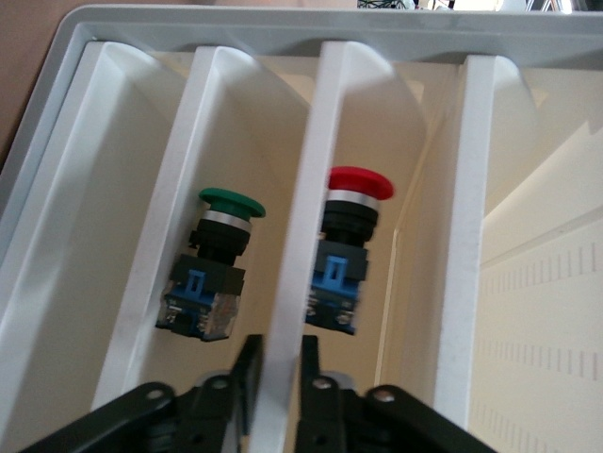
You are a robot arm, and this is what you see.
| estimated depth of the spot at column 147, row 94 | 23.2 cm |
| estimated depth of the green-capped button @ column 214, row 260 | 19.1 cm |
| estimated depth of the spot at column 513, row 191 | 26.9 cm |
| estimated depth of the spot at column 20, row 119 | 18.7 cm |
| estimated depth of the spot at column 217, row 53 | 18.6 cm |
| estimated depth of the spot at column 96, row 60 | 19.7 cm |
